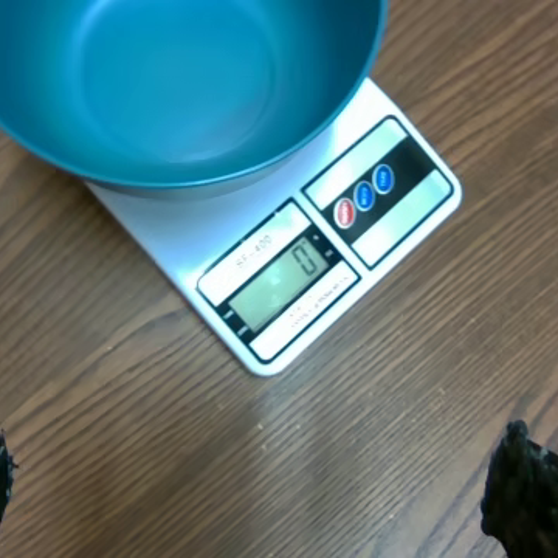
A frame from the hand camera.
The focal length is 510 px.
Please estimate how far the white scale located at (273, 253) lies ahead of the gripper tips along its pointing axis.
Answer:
16.5 centimetres or so.
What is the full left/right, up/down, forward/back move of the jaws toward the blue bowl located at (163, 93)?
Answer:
Roughly 4.5 centimetres to the left, 4.6 centimetres up and 19.0 centimetres forward.
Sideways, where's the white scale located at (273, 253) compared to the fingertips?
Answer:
0.9 centimetres to the right to line up with the white scale located at (273, 253).
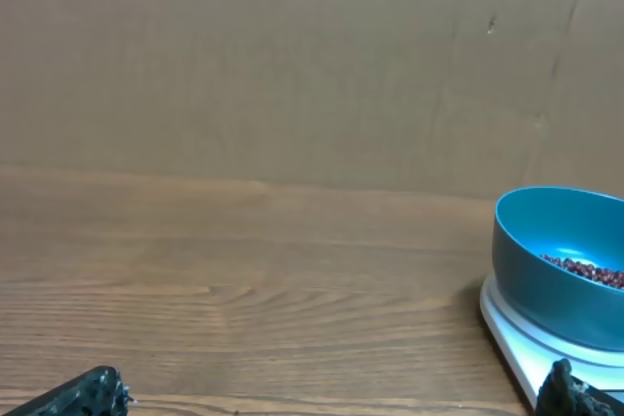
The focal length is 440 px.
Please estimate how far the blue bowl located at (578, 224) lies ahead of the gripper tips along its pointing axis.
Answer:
30.0 centimetres or so.
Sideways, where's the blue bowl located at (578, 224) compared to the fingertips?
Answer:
22.6 centimetres to the right to line up with the blue bowl located at (578, 224).
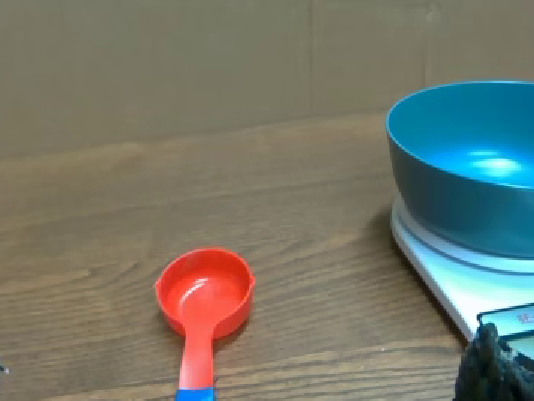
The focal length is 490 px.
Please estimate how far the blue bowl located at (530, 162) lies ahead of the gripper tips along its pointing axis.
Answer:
28.3 centimetres or so.
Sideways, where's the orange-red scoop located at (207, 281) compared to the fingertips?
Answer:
1.8 centimetres to the left to line up with the orange-red scoop located at (207, 281).
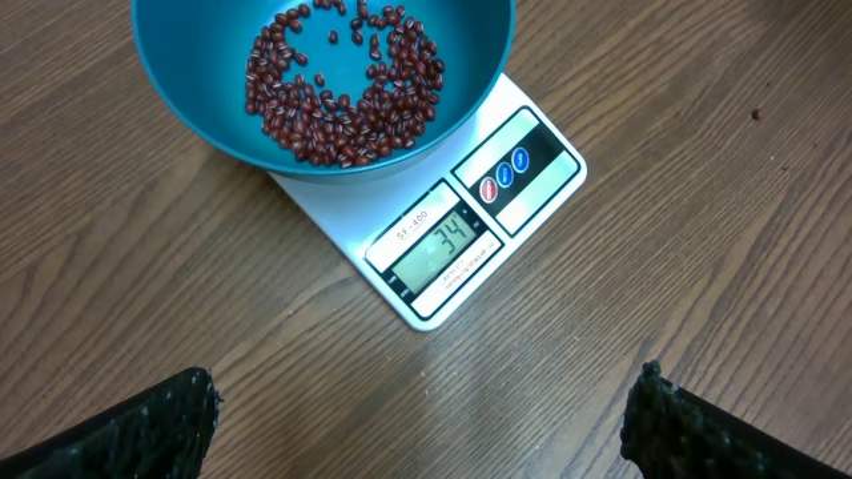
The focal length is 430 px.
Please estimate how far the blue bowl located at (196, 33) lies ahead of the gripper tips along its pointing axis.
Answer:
16.8 centimetres or so.
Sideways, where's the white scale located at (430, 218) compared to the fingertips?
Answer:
0.2 centimetres to the right to line up with the white scale located at (430, 218).
